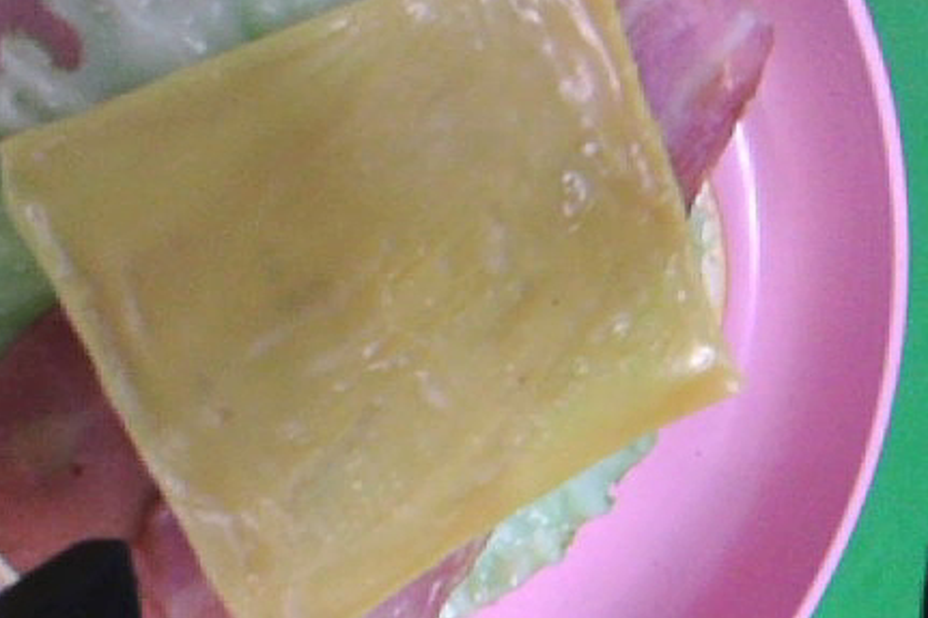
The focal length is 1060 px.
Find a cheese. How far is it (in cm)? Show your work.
Position in the image: (369, 259)
Opposite edges: (120, 413), (676, 191)
Apparent span = sqrt((676 - 120)**2 + (413 - 191)**2) = 599 px
Actual span ~ 8.9 cm
Depth = focal length * actual span / apparent span = 1060 * 8.9 / 599 = 15.7 cm
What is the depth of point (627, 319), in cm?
17.3
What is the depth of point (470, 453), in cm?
16.5
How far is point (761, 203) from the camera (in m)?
0.205
